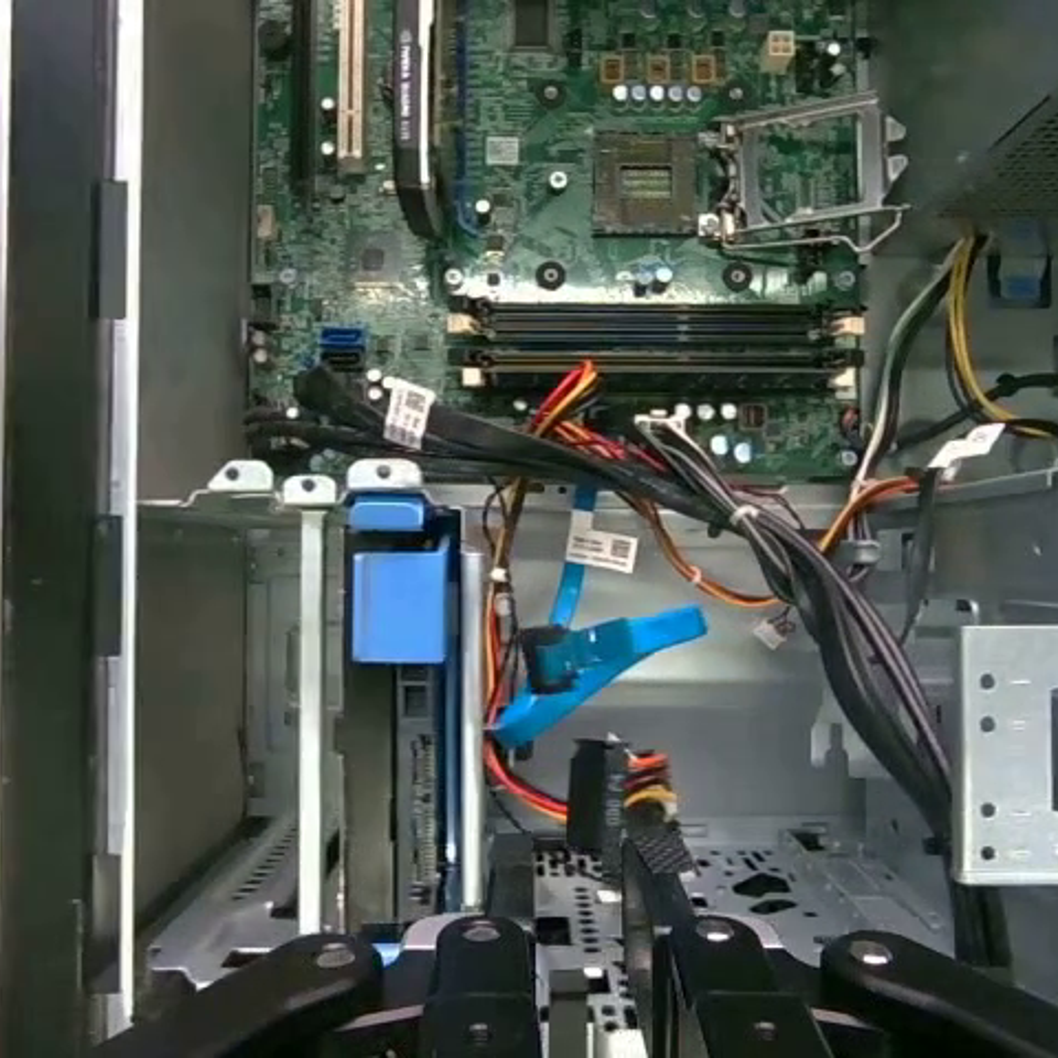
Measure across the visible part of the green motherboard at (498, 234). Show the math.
Real size ≈ 23.3 cm
Endpoints: (254, 230), (853, 241)
Size in pixels = √((853 - 254)² + (241 - 230)²) = 599 px
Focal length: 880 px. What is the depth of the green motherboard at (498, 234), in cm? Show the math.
Distance = focal length · real size / size in pixels = 880 · 23.3 / 599 = 34.2 cm
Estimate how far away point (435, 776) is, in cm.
21.3
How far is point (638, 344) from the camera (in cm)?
34.0
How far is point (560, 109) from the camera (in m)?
0.351
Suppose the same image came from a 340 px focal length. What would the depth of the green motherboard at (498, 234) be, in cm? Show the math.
Distance = focal length · real size / size in pixels = 340 · 23.3 / 599 = 13.2 cm
